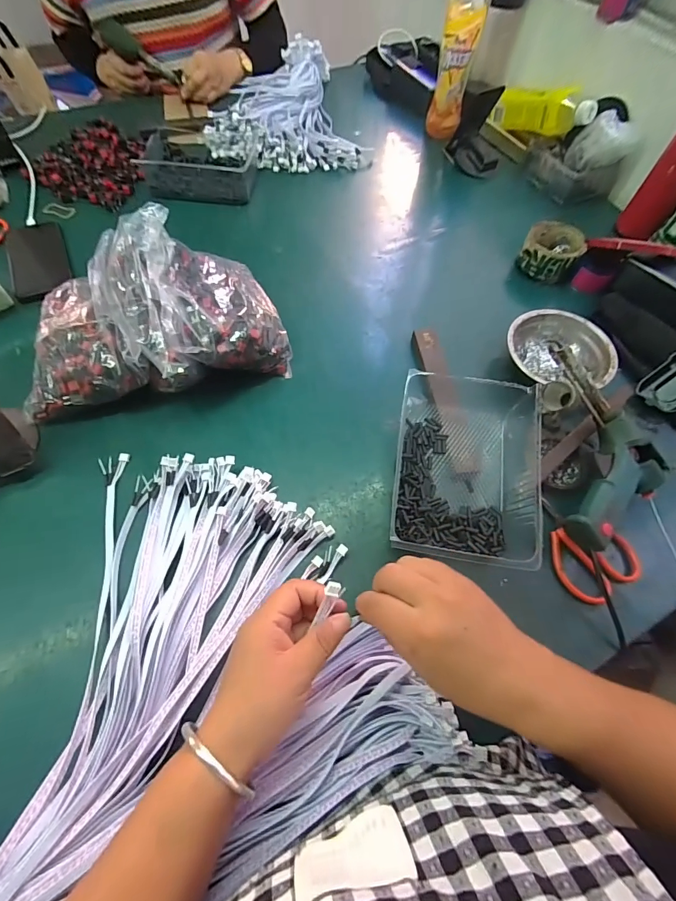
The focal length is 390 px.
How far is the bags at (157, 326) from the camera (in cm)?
43.9
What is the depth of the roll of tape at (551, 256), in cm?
58.3
